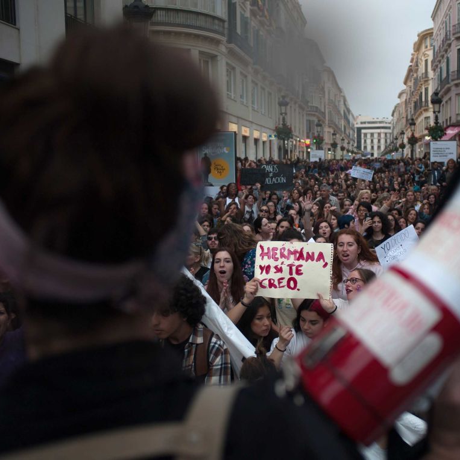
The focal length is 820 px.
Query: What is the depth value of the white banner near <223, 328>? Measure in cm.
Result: 438
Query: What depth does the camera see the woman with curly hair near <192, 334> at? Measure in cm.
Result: 429
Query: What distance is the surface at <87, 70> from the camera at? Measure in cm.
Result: 209
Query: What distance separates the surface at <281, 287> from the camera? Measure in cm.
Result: 530
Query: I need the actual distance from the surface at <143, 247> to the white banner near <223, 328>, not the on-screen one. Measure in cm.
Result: 230
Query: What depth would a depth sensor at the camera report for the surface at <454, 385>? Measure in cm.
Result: 234
